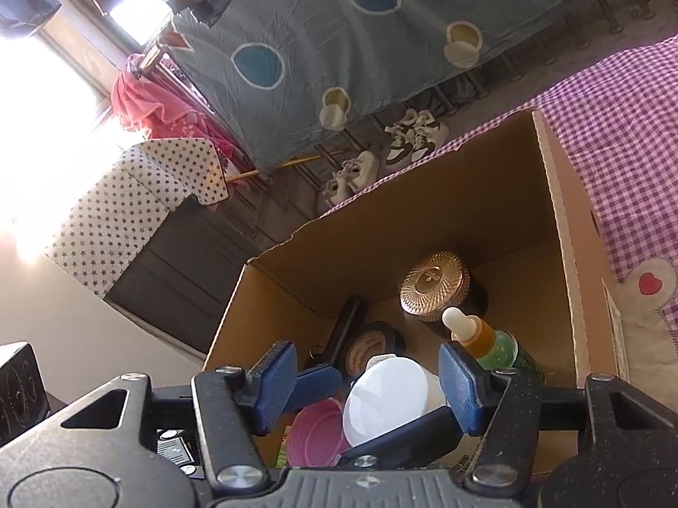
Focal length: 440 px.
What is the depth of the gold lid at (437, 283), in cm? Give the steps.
True span: about 5.5 cm
Opposite edges: (404, 310), (462, 264)
Span in the image = sqrt((462 - 404)^2 + (310 - 264)^2) = 74 px
Depth = focal length * true span / span in the image = 440 * 5.5 / 74 = 32.7 cm
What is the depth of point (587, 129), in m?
0.362
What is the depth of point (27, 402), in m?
0.122
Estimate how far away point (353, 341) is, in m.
0.383
